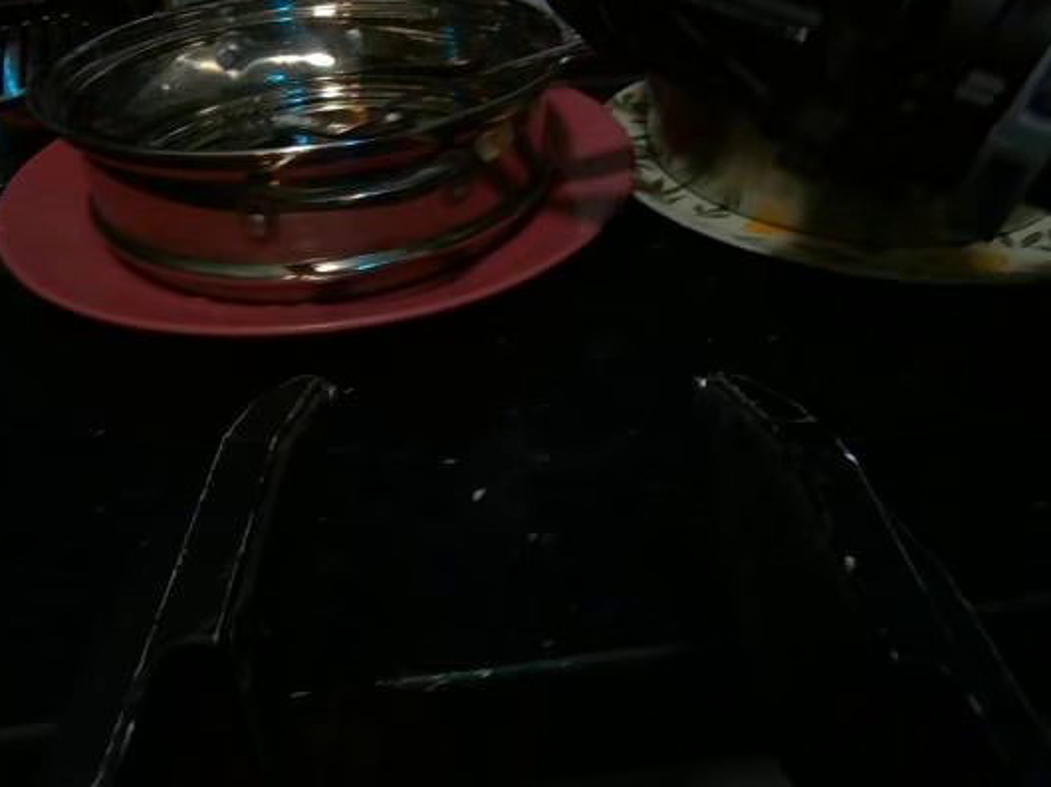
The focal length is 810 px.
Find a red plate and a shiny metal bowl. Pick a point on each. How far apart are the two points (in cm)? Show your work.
Red plate: at (54, 252), depth ≈ 23.9 cm
Shiny metal bowl: at (288, 163), depth ≈ 19.9 cm
Gap across the image ≈ 8.1 cm
Depth gap = 23.9 − 19.9 = 4.0 cm
Distance = √(gap across the image² + depth gap²) = √(8.1² + 4.0²) = 9.0 cm
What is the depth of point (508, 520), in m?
0.170
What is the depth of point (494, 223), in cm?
23.5
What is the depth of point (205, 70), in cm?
29.6
